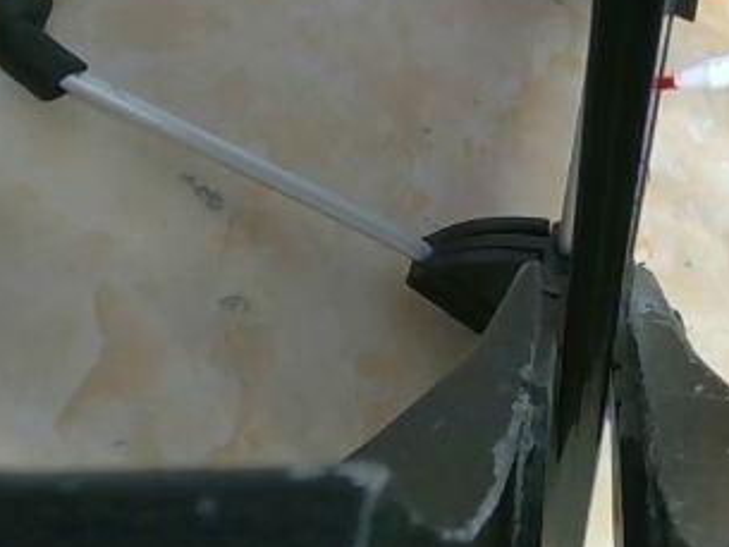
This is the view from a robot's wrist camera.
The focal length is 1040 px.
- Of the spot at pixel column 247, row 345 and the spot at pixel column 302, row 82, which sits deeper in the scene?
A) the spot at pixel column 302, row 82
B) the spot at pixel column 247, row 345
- A
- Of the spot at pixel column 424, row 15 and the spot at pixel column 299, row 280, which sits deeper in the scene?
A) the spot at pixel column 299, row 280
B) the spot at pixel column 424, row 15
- B
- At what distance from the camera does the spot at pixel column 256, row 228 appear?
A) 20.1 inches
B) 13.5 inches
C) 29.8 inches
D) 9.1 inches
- D
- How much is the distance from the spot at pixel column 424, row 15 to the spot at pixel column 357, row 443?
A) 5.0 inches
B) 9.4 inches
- A
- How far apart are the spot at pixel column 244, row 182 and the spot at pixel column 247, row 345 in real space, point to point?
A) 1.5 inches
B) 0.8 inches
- A
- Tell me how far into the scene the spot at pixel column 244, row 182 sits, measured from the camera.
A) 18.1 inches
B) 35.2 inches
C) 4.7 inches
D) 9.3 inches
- D
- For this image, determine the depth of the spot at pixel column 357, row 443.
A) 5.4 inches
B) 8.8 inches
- B
